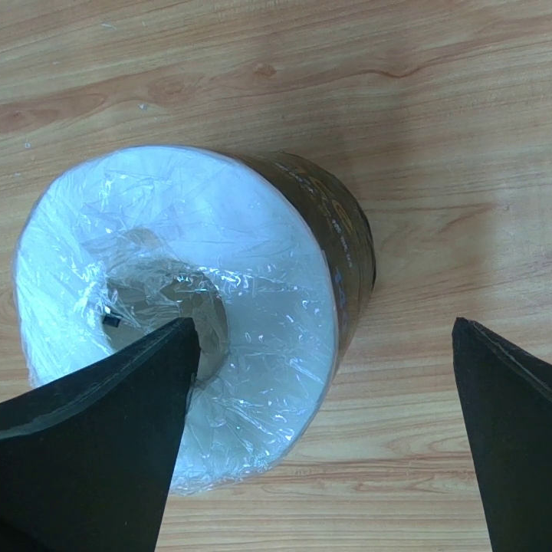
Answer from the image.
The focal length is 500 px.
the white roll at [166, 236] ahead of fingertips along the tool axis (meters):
0.008
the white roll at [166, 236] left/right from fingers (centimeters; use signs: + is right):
-4.1
